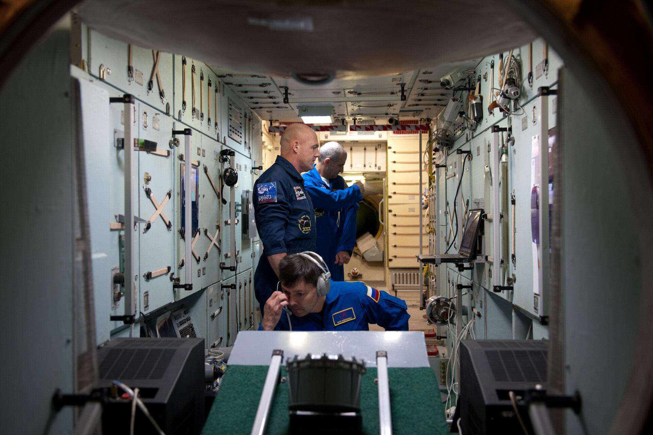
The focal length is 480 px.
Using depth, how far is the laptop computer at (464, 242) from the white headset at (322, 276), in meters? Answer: 1.138
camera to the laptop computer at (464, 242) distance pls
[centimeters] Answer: 249.6
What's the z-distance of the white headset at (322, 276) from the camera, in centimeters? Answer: 162.8
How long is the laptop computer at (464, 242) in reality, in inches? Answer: 14.4
